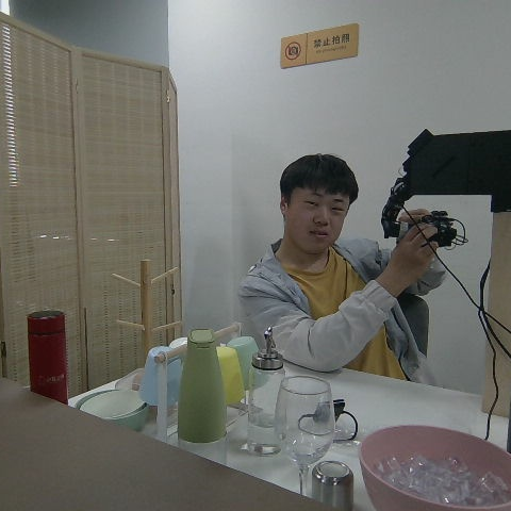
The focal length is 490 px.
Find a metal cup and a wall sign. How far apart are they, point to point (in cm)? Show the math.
Metal cup: at (332, 476), depth ≈ 66.8 cm
Wall sign: at (334, 43), depth ≈ 235.9 cm
Gap across the image ≈ 138.6 cm
Depth gap = 235.9 − 66.8 = 169.1 cm
Straight-line distance = √(gap across the image² + depth gap²) = √(138.6² + 169.1²) = 218.6 cm
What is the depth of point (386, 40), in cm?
222.9
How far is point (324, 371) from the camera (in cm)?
121.4
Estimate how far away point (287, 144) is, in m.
2.541
